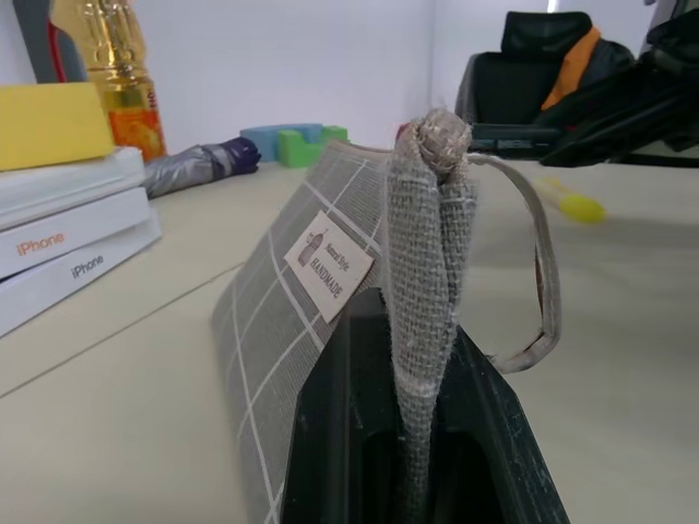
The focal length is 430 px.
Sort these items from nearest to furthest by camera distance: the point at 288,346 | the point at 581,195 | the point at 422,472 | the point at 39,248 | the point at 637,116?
the point at 422,472
the point at 288,346
the point at 637,116
the point at 39,248
the point at 581,195

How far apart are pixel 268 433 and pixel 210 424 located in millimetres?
43

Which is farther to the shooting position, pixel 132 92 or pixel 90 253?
pixel 132 92

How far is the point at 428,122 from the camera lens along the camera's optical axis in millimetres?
66

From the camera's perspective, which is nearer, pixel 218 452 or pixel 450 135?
pixel 450 135

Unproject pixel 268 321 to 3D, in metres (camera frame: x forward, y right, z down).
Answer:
(0.172, -0.032, 0.022)

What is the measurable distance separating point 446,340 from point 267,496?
98 mm

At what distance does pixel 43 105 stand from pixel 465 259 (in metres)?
0.319

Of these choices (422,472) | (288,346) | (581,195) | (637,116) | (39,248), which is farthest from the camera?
(581,195)

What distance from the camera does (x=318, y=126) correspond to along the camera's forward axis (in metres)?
0.693

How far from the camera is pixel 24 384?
20.3cm

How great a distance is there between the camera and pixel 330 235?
0.512 feet

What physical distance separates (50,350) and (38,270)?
69 mm

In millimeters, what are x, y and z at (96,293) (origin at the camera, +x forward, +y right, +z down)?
(289, -170, 18)

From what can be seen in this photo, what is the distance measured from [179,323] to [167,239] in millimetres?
151

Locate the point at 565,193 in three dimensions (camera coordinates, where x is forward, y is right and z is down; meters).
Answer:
(0.434, 0.218, -0.073)

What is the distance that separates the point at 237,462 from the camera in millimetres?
152

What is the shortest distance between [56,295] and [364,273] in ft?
0.800

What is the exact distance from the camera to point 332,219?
16.1 centimetres

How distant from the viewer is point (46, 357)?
0.730 ft

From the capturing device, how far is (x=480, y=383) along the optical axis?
6.2 centimetres

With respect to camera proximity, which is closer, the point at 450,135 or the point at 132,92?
the point at 450,135

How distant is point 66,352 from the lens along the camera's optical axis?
227mm
